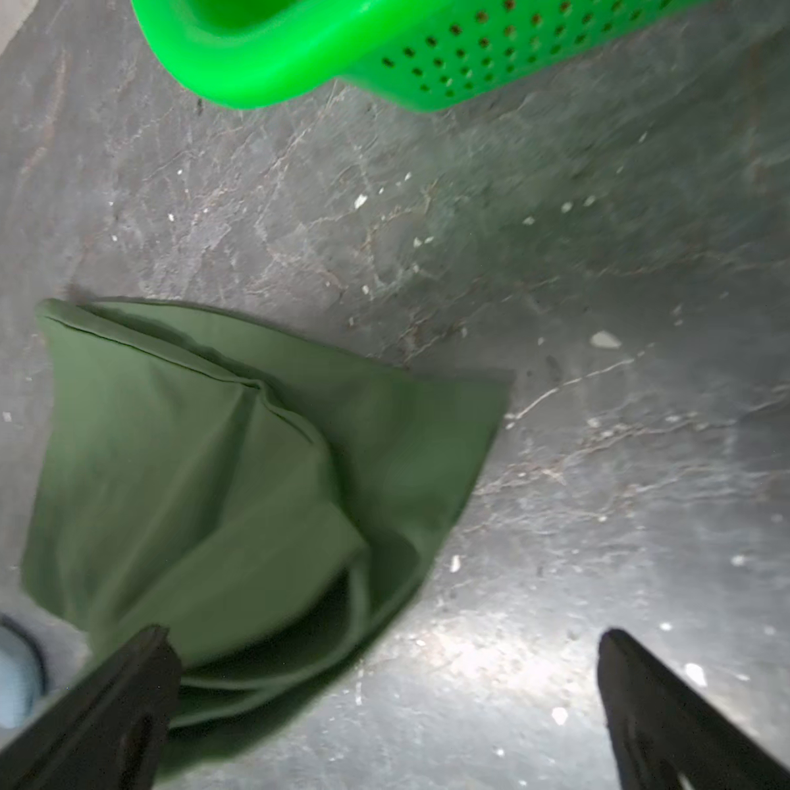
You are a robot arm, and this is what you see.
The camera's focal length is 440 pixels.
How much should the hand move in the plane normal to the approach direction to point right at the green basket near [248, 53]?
3.6 centimeters left, 10.9 centimeters up
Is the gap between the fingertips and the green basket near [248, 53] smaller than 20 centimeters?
yes
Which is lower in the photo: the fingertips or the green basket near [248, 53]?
the fingertips
